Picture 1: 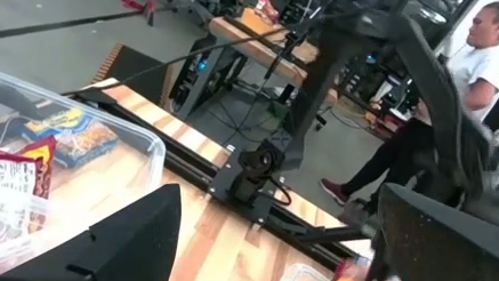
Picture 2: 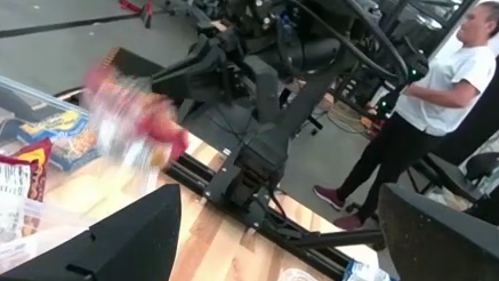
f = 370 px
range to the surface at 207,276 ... 58.5 centimeters
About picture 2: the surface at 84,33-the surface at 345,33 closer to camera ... the surface at 345,33
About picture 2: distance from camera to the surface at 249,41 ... 39.4 centimeters
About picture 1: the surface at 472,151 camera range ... 47.3 centimeters
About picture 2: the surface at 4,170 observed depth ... 41.5 centimeters
